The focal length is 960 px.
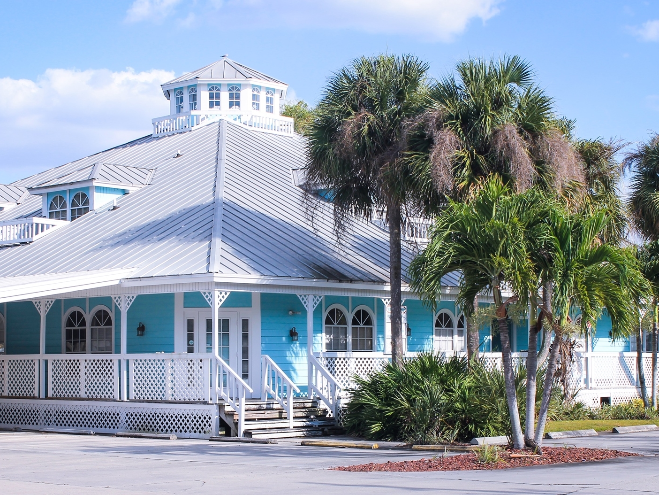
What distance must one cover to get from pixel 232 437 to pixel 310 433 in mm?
1652

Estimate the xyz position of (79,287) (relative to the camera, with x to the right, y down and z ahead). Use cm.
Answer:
(-497, 79, 1907)

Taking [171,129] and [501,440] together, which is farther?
[171,129]

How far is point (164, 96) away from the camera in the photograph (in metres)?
33.2

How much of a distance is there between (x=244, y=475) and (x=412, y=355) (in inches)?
435

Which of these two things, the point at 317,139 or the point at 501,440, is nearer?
the point at 501,440

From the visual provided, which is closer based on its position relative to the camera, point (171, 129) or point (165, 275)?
point (165, 275)

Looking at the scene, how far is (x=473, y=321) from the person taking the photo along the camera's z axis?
1510 cm

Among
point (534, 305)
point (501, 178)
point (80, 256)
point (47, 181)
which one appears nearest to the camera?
point (534, 305)

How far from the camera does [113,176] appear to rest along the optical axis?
25.5 meters

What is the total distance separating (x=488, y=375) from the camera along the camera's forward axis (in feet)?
58.1

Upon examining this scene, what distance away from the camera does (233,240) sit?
20.7m

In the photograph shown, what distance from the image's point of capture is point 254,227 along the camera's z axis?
2184 centimetres

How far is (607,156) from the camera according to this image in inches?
896

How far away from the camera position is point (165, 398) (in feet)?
63.9

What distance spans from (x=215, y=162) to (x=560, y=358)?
10.2 m

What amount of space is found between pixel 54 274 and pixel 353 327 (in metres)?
6.94

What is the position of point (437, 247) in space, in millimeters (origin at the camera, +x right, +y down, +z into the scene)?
(1562, 3, 13958)

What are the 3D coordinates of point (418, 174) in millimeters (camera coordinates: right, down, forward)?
(1676, -1388, 18290)

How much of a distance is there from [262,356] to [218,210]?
3.97 metres

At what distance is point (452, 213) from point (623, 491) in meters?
5.48

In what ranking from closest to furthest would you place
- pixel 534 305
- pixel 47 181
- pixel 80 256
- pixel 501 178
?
1. pixel 534 305
2. pixel 501 178
3. pixel 80 256
4. pixel 47 181

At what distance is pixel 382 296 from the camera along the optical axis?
22.0 metres
